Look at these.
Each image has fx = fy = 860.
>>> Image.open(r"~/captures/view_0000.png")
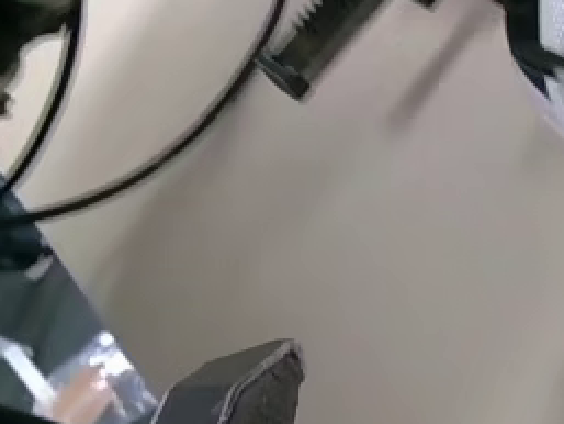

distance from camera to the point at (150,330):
13.3 inches
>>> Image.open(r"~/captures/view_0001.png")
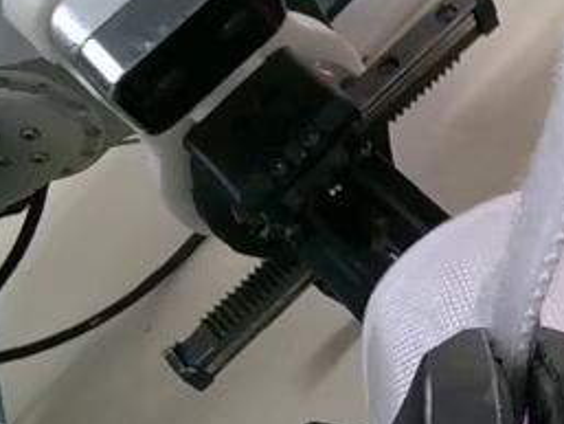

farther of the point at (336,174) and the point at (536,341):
the point at (336,174)
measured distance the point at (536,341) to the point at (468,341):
0.3 inches
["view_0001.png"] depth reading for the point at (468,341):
3.6 inches
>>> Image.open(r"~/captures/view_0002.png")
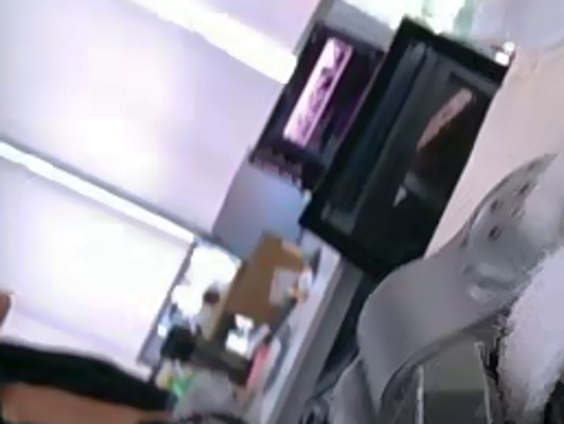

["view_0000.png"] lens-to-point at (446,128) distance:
11.0 inches
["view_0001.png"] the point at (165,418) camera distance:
13.2 inches
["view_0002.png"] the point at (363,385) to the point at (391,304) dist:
1.3 inches
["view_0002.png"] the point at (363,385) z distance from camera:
10.7 inches
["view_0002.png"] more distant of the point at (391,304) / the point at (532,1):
the point at (532,1)
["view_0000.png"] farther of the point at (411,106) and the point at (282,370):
the point at (411,106)
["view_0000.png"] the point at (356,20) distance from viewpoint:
9.1 inches
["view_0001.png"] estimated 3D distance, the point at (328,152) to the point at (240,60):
1.1 inches
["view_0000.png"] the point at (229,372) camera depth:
3.5 inches
